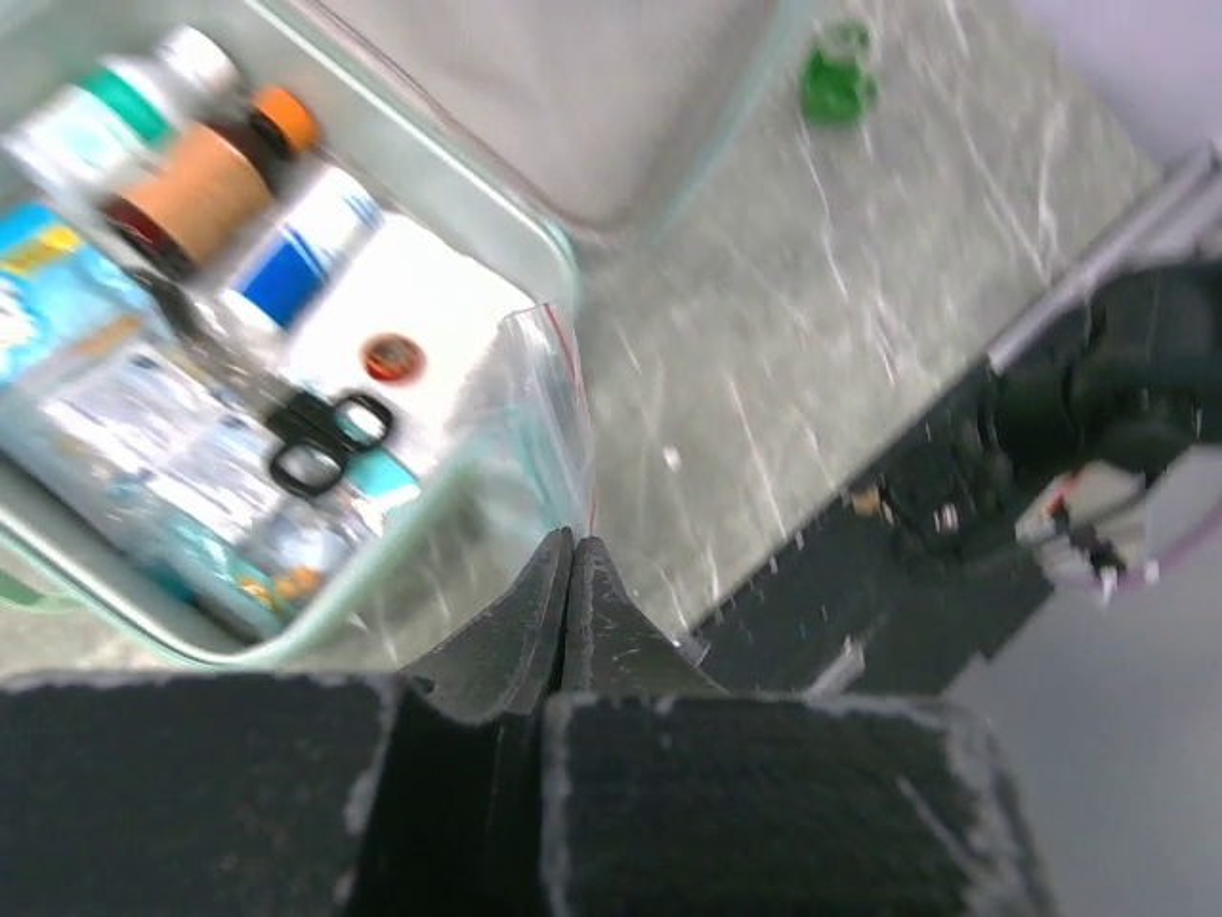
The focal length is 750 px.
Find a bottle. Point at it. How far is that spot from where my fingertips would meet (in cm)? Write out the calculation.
Where the fingertips would meet: at (578, 552), depth ≈ 14.9 cm
Bottle: at (100, 125), depth ≈ 32.2 cm
Forward = object depth - fingertip depth = 32.2 - 14.9 = 17.3 cm
Right of the fingertips ≈ -21.6 cm
Down from the fingertips ≈ -16.5 cm
Distance = √(forward² + right² + down²) = √(17.3² + (-21.6)² + (-16.5)²) = 32.2 cm
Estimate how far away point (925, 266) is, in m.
0.46
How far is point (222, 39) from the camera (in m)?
0.34
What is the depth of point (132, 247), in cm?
32.9
